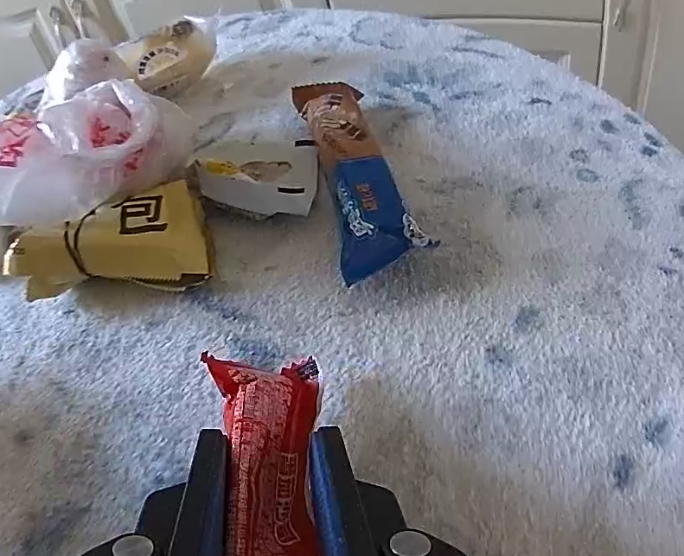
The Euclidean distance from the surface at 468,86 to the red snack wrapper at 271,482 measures 19.8 centimetres.
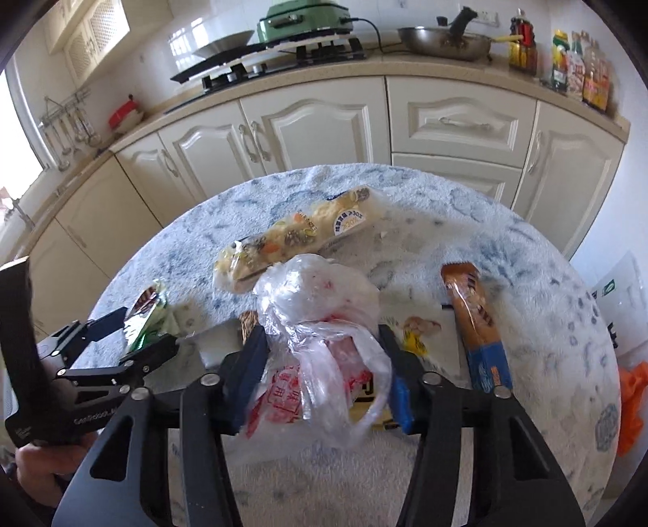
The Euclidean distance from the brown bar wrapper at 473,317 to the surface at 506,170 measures 64.0 centimetres.
